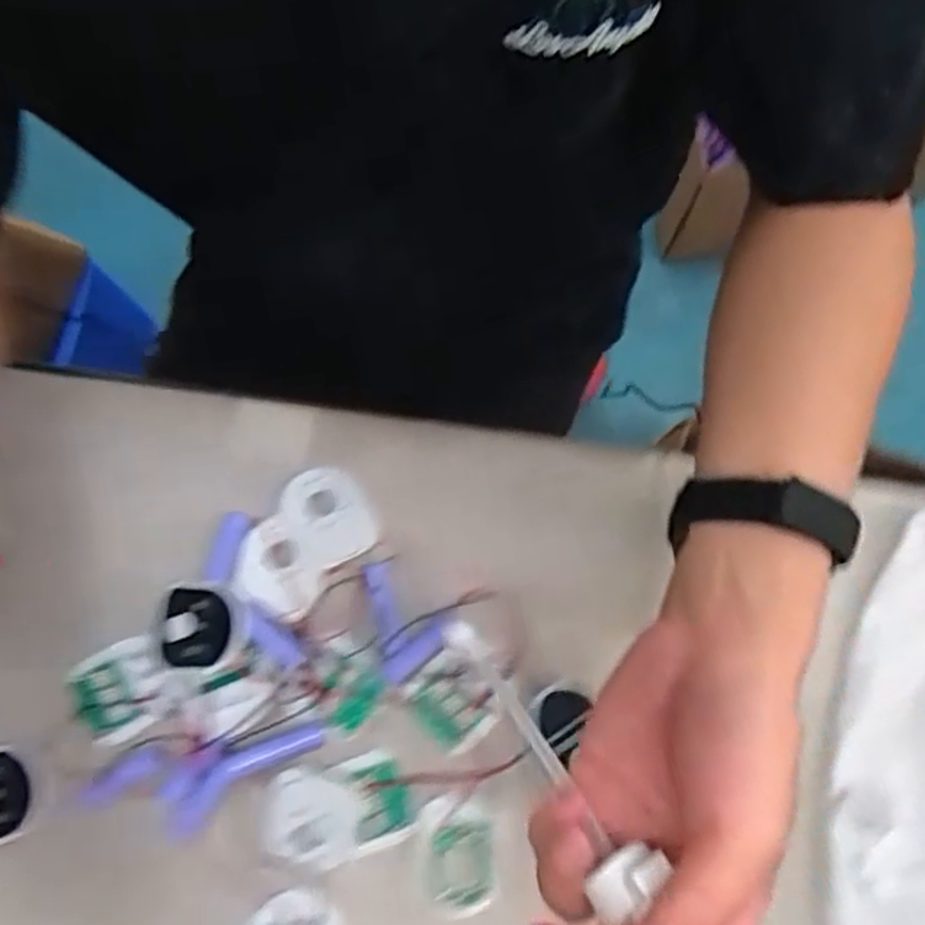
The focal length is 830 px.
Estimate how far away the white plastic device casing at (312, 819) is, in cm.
43.3
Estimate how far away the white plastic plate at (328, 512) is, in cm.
46.7
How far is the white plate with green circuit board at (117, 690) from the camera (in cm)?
45.1
